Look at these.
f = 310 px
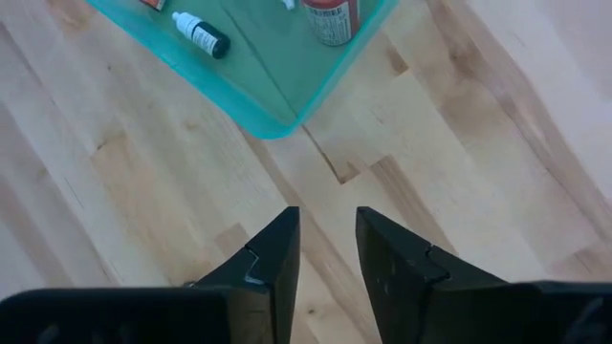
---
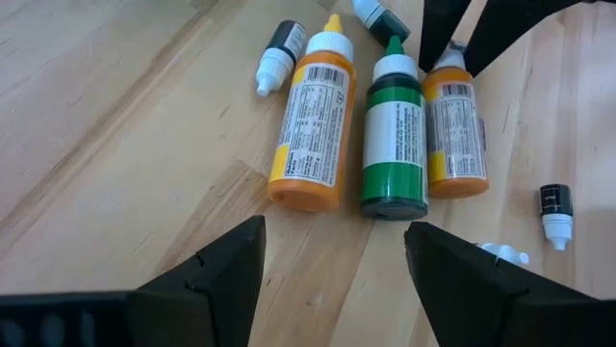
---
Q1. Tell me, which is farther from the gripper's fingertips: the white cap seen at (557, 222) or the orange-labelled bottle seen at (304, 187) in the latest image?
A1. the white cap

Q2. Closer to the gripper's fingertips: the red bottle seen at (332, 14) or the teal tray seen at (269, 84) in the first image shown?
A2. the red bottle

